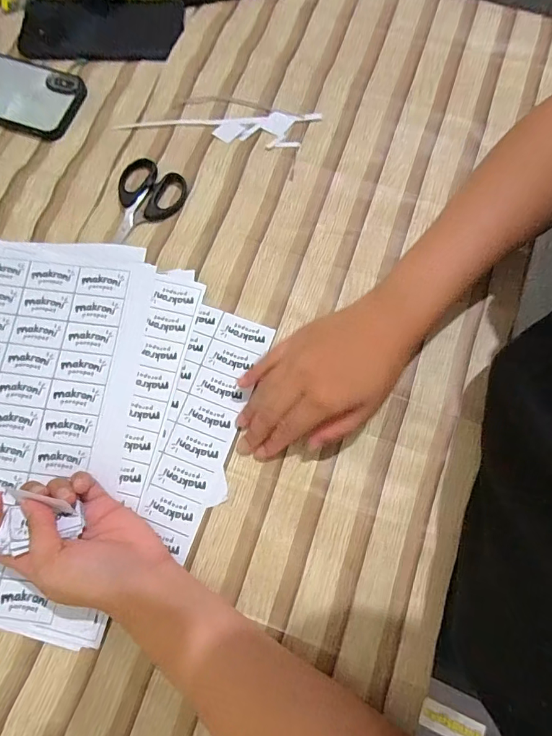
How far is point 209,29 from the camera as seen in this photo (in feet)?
1.540

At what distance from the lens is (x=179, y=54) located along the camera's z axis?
45.0 cm

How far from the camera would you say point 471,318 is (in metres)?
0.377

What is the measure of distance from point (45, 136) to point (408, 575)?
524mm

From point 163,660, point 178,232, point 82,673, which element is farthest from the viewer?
point 178,232

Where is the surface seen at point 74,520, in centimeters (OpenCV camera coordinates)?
(-14.3, 11.0, 30.4)

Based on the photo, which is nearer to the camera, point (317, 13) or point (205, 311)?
point (205, 311)

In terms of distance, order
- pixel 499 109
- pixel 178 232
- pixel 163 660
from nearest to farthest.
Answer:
1. pixel 163 660
2. pixel 178 232
3. pixel 499 109

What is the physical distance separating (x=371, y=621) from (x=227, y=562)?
11.5 centimetres

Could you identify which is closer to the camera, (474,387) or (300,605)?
(300,605)

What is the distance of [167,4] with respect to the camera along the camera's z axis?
0.488m

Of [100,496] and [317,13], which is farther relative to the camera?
[317,13]

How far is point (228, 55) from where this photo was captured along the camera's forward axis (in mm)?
454

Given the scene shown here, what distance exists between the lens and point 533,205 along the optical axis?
30.3 cm

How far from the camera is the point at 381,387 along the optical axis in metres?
0.298

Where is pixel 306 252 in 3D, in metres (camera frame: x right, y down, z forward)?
(0.030, -0.105, 0.398)

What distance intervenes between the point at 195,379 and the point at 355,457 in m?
0.148

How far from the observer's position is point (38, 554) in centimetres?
27.0

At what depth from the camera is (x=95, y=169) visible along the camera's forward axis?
42.3 centimetres

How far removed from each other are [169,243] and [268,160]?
0.421ft

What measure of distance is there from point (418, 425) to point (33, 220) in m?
0.390

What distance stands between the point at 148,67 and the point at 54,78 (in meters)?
0.093

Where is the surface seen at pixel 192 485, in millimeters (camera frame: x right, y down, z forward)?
(-66, 95, 340)
